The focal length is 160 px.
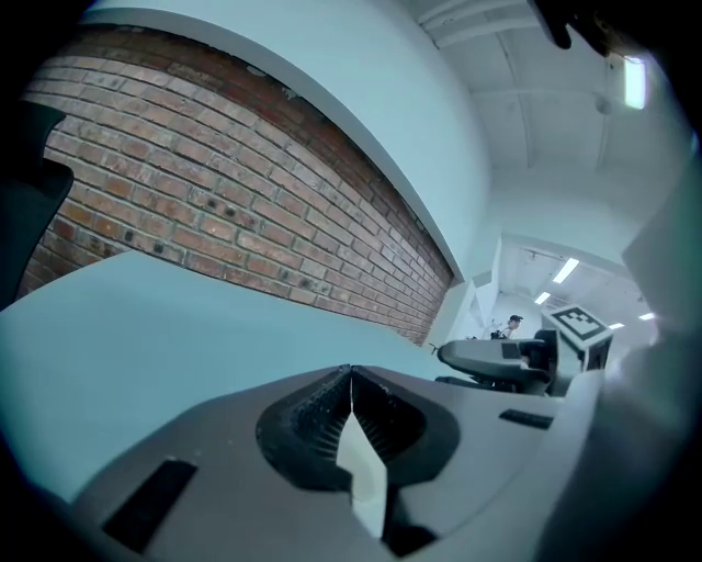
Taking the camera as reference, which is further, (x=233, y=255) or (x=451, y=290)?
(x=451, y=290)

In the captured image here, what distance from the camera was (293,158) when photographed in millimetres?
496

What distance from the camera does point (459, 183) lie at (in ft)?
3.305

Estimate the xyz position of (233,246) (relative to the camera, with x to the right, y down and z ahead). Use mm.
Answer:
(-386, -116, 471)

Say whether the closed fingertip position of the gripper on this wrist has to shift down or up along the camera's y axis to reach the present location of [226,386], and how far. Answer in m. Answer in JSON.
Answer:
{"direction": "down", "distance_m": 0.080}

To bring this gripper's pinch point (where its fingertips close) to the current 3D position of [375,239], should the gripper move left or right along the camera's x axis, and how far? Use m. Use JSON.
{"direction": "right", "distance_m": 0.121}

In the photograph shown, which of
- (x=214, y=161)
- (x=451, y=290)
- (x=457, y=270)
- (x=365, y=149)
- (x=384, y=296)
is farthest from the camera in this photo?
(x=451, y=290)

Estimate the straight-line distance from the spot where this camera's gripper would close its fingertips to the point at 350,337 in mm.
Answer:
471

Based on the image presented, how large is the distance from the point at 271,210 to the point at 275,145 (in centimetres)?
23.4

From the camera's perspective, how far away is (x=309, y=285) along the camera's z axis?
2.240ft

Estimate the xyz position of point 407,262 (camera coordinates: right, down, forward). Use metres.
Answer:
(0.380, -0.127, 1.072)

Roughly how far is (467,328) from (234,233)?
14.056 feet

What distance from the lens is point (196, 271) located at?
0.417 metres

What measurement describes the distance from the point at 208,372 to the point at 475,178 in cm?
206.8

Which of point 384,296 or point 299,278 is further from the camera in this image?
point 384,296

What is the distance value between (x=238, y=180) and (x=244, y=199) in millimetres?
64

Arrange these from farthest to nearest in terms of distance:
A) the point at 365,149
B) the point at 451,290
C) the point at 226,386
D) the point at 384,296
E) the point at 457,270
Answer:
1. the point at 451,290
2. the point at 457,270
3. the point at 384,296
4. the point at 365,149
5. the point at 226,386

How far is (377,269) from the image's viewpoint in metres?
0.909

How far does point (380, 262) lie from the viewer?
35.73 inches

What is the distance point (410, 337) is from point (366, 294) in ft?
2.709

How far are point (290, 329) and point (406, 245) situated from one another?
0.869 metres

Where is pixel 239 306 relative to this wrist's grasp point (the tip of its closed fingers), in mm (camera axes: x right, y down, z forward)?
(-299, 12, 274)

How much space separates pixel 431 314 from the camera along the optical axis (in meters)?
1.590

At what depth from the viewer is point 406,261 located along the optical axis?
105.9 centimetres

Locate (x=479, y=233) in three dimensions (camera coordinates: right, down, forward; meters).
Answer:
(1.498, -0.566, 1.599)

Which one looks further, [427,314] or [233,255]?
[427,314]

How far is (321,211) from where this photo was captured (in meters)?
0.625
